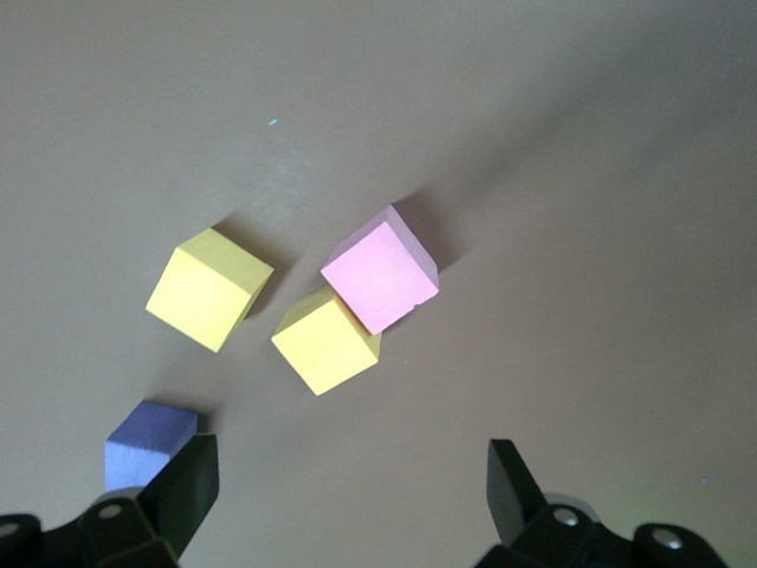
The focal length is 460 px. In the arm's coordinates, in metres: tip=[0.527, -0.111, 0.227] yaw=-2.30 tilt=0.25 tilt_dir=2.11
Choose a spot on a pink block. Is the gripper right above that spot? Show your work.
Pink block: pixel (380, 269)
Going straight down, the gripper lands at: (386, 296)
Gap right in the image ~ -0.004 m
Gap up in the image ~ 0.021 m
Image right, in the arm's axes = (cos(yaw), sin(yaw)) = (cos(-2.30), sin(-2.30)) = (-0.666, -0.746)
Image up, in the arm's axes = (-sin(yaw), cos(yaw)) = (0.746, -0.666)
Move = gap right * image right + gap up * image up = -0.004 * (-0.666, -0.746) + 0.021 * (0.746, -0.666) = (0.018, -0.011) m
Goal = tip + move = (0.527, -0.111) + (0.018, -0.011) = (0.545, -0.122) m
Distance to move = sqrt(0.018**2 + (-0.011)**2) = 0.021 m
Lined up (within 0.02 m)? 0.021 >= 0.02, so no
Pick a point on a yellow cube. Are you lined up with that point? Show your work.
Yellow cube: pixel (211, 283)
Going straight down, the gripper lands at: (386, 296)
Gap right in the image ~ -0.128 m
Gap up in the image ~ 0.009 m
Image right, in the arm's axes = (cos(yaw), sin(yaw)) = (cos(-2.30), sin(-2.30)) = (-0.666, -0.746)
Image up, in the arm's axes = (-sin(yaw), cos(yaw)) = (0.746, -0.666)
Move = gap right * image right + gap up * image up = -0.128 * (-0.666, -0.746) + 0.009 * (0.746, -0.666) = (0.092, 0.089) m
Goal = tip + move = (0.527, -0.111) + (0.092, 0.089) = (0.619, -0.022) m
Distance to move = sqrt(0.092**2 + 0.089**2) = 0.128 m
Lined up (within 0.02 m)? 0.128 >= 0.02, so no
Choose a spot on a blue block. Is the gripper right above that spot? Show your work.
Blue block: pixel (156, 431)
Going straight down, the gripper lands at: (386, 296)
Gap right in the image ~ -0.215 m
Gap up in the image ~ -0.142 m
Image right, in the arm's axes = (cos(yaw), sin(yaw)) = (cos(-2.30), sin(-2.30)) = (-0.666, -0.746)
Image up, in the arm's axes = (-sin(yaw), cos(yaw)) = (0.746, -0.666)
Move = gap right * image right + gap up * image up = -0.215 * (-0.666, -0.746) + (-0.142) * (0.746, -0.666) = (0.037, 0.255) m
Goal = tip + move = (0.527, -0.111) + (0.037, 0.255) = (0.564, 0.144) m
Distance to move = sqrt(0.037**2 + 0.255**2) = 0.258 m
Lined up (within 0.02 m)? 0.258 >= 0.02, so no
